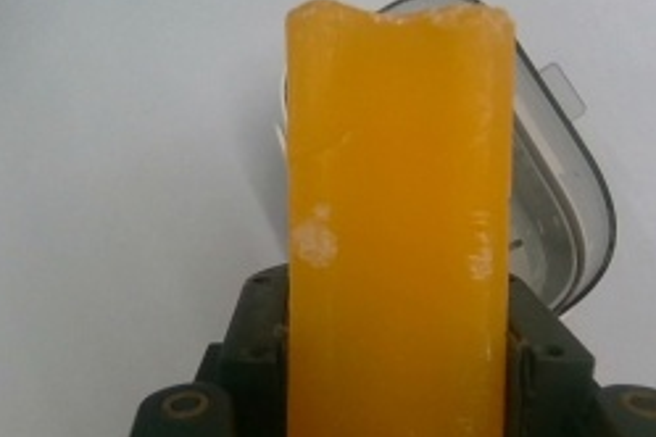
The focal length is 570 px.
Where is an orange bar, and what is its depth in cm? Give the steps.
Pixel: (399, 77)
Opposite edges: (291, 297), (504, 297)
Size in the image = 504 - 291 = 213 px
Actual size ~ 2.9 cm
Distance = focal length * actual size / size in the image = 570 * 2.9 / 213 = 7.8 cm
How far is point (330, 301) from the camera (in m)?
0.077
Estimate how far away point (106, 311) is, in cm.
22.8
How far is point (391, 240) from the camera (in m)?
0.076
